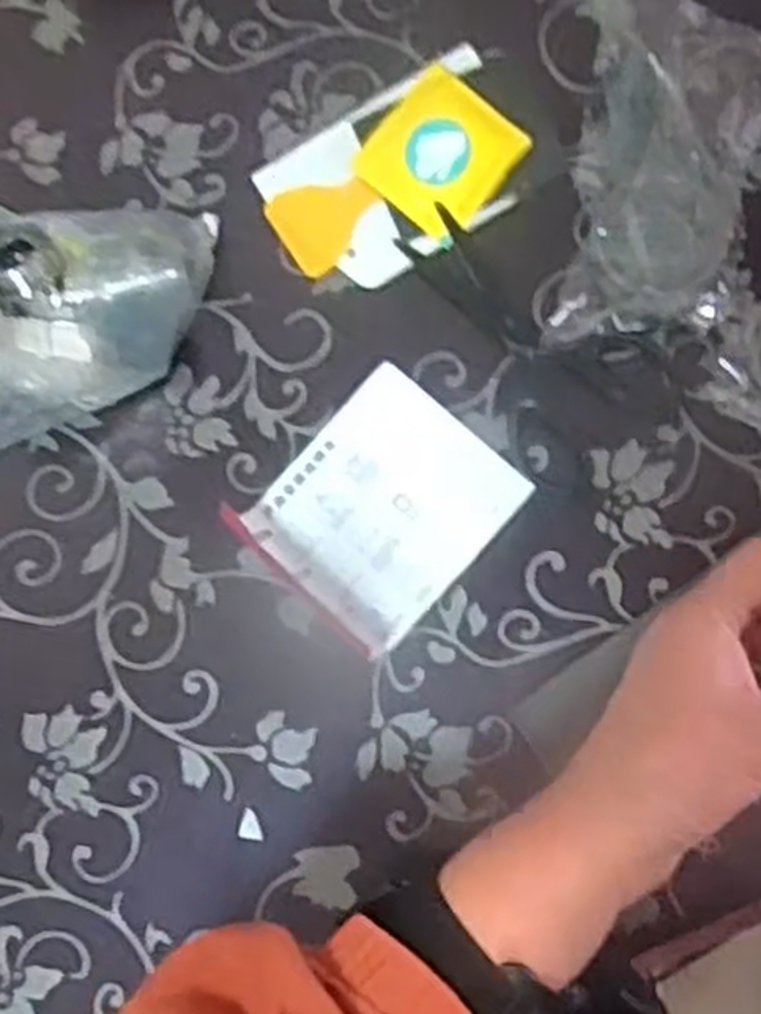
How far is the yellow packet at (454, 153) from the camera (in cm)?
54.0
